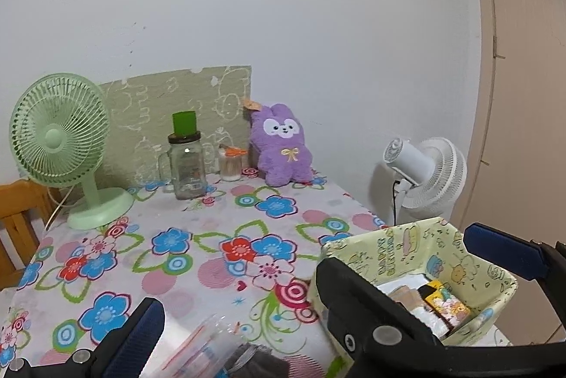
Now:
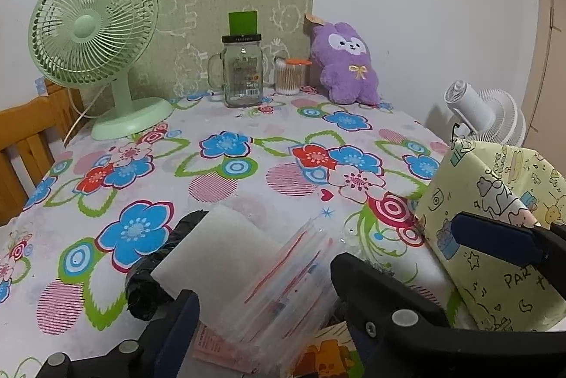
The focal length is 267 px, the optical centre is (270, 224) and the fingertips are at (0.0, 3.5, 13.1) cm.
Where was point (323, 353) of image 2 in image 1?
out of view
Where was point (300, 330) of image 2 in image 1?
out of view
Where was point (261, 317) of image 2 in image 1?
out of view
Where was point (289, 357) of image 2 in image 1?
out of view
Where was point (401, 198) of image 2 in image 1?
[305, 281]
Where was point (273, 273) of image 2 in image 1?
[180, 352]
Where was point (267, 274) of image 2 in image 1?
[177, 353]
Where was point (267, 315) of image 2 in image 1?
[173, 377]
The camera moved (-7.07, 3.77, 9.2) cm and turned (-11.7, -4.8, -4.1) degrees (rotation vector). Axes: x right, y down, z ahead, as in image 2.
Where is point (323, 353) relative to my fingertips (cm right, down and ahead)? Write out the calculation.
In image 1: out of view, so can't triangulate
Depth ≈ 12.0 cm
Right of the camera ≈ 2.6 cm
Down from the camera ≈ 6.4 cm
From the fingertips = (right, down, depth) - fingertips = (2.6, 6.4, 12.0) - (0.0, 3.5, 13.1) = (2.6, 2.9, -1.1) cm
Is that point where the fingertips would close? no
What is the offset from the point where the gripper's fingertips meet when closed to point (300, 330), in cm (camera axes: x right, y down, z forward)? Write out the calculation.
In image 1: out of view, so can't triangulate
Depth ≈ 12.7 cm
Right of the camera ≈ 1.5 cm
Down from the camera ≈ 5.3 cm
From the fingertips = (right, down, depth) - fingertips = (1.5, 5.3, 12.7) - (0.0, 3.5, 13.1) = (1.5, 1.8, -0.4) cm
Is that point where the fingertips would close? maybe
